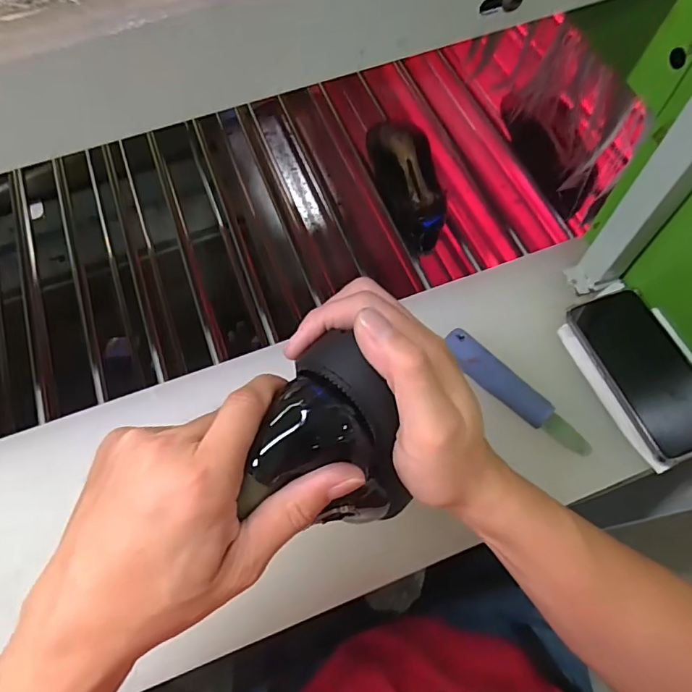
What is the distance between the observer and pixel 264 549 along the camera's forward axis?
23.5 centimetres

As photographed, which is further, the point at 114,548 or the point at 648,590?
the point at 648,590

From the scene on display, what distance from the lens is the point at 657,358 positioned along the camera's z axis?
0.487 m

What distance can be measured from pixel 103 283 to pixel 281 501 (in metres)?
0.723

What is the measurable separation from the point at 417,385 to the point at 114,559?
0.499 feet

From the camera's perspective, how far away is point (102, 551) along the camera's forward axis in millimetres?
216

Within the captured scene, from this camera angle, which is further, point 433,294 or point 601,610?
point 433,294

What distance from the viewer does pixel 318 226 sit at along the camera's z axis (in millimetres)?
918

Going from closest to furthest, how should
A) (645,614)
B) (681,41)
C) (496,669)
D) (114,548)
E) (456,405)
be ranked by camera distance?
(114,548) → (456,405) → (645,614) → (681,41) → (496,669)

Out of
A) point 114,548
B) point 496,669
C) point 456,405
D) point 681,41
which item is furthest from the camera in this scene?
point 496,669

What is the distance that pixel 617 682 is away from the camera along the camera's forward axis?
1.049 feet

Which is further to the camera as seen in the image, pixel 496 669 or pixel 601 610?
pixel 496 669

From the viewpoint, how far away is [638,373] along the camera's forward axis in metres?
0.510

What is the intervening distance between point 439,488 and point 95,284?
2.455 ft

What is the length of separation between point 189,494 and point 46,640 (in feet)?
0.295

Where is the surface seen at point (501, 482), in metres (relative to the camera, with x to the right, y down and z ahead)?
(0.088, 0.077, 0.284)

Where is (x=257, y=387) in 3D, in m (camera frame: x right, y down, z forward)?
(-0.045, 0.021, 0.256)

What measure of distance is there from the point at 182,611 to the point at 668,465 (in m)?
0.398

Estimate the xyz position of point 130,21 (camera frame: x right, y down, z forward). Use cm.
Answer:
(-10.4, -15.6, 24.4)

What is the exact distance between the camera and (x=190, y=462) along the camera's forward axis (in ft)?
0.708

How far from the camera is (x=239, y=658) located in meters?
0.605

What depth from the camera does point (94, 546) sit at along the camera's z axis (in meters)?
0.218

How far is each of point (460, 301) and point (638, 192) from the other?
0.191 m
